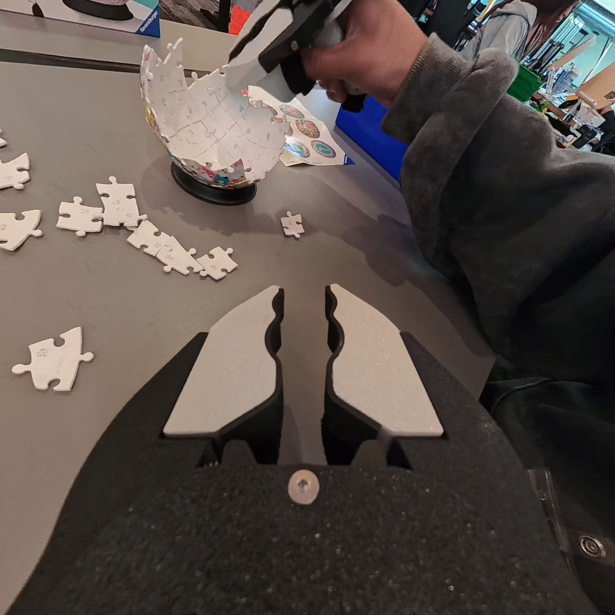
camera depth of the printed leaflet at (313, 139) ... 43.1 cm
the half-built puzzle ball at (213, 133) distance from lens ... 28.6 cm
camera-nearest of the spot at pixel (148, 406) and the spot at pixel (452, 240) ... The spot at pixel (148, 406)
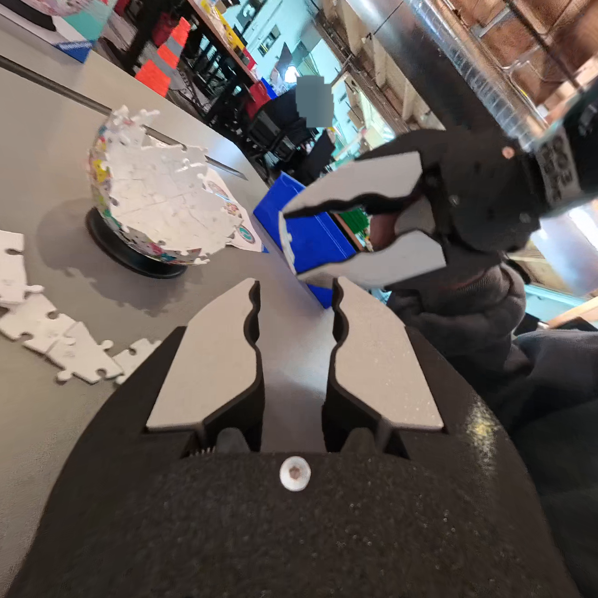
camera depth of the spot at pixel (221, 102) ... 293.8 cm
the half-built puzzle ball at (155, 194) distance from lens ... 25.9 cm
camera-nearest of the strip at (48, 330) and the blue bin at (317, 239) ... The strip
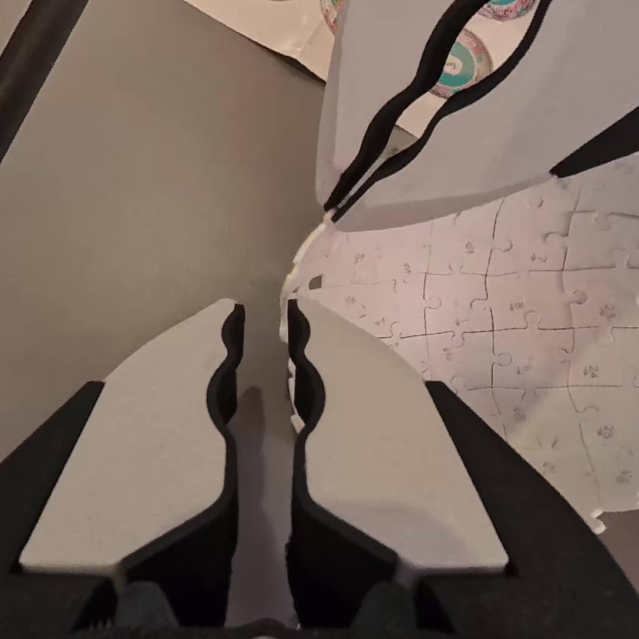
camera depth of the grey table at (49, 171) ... 20.4 cm
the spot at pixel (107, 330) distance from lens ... 19.6 cm
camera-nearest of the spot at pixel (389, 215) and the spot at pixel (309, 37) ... The spot at pixel (389, 215)
